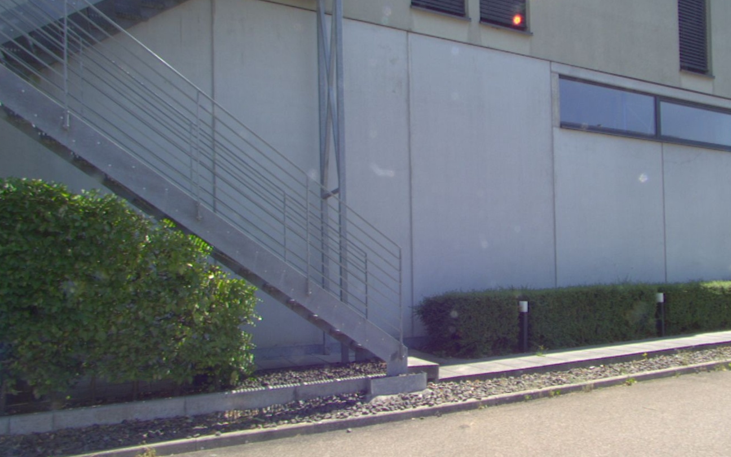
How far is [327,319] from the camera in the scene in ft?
18.8

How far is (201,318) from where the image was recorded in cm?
528

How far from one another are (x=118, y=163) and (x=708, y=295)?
9.38 m

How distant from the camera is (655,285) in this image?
10.1m

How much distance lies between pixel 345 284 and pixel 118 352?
2803mm

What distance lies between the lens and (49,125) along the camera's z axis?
16.5 ft

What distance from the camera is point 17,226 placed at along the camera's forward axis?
4.79 meters

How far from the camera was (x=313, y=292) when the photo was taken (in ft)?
18.7

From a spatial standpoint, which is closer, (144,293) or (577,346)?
(144,293)

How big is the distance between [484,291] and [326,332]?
9.82 ft

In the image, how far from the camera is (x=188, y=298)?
206 inches

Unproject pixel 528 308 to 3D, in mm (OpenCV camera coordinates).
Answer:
(2425, 1127, 7923)

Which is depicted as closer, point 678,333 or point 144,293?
point 144,293

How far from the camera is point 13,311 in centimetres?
481

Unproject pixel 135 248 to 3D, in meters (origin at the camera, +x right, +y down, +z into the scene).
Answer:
(-1.96, 0.18, 5.08)

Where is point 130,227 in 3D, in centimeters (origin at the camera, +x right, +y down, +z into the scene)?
(-199, 0, 508)

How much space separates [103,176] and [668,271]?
9983 millimetres

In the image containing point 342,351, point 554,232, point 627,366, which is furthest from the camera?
point 554,232

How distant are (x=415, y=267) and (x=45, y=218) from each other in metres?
5.03

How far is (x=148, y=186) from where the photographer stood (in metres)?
5.26

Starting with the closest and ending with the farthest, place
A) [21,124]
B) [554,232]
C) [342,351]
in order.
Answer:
[21,124], [342,351], [554,232]

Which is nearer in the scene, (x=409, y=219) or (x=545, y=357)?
(x=545, y=357)

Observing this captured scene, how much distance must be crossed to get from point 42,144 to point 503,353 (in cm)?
632
